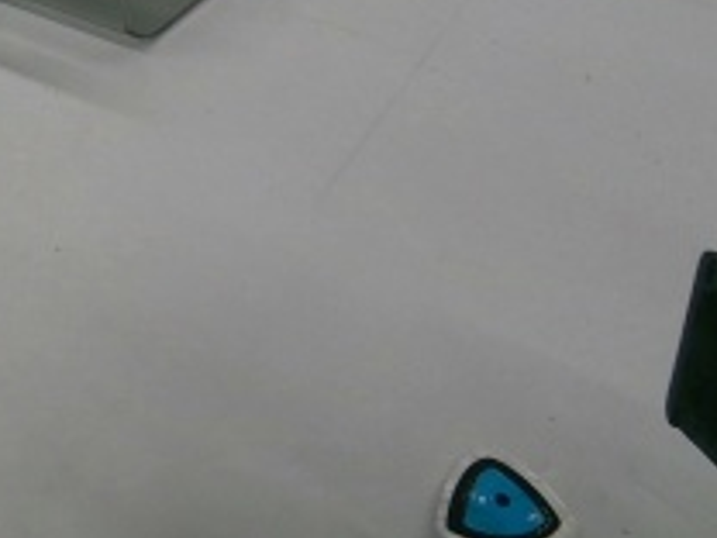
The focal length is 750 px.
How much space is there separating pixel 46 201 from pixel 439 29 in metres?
0.13

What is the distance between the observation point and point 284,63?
21.1 cm

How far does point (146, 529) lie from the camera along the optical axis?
0.403 ft

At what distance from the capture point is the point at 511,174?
18.9 cm

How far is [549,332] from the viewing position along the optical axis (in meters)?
0.16

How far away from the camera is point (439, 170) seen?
187mm

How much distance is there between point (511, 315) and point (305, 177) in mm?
58

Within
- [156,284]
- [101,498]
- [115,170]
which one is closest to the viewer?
[101,498]

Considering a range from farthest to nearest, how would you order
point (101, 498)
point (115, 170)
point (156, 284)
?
point (115, 170) > point (156, 284) > point (101, 498)

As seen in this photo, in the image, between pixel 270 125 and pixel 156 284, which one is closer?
pixel 156 284

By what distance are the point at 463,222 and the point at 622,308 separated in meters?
0.04

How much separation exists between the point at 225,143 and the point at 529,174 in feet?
0.24

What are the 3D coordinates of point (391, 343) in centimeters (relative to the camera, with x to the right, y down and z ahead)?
(0.6, 1.5, 15.3)

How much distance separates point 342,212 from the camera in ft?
0.57

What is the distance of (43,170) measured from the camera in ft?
0.57

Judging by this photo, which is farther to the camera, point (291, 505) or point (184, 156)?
point (184, 156)

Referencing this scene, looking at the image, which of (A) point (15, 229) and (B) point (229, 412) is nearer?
(B) point (229, 412)

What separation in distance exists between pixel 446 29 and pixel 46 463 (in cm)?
16.7

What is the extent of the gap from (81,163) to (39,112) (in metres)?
0.03

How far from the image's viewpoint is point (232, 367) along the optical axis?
0.14 metres

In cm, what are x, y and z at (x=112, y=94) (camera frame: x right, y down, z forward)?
(-6.7, -4.8, 19.7)

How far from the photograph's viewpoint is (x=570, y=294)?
166mm

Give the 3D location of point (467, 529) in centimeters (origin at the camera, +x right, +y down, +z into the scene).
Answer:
(1.7, 4.2, 12.6)
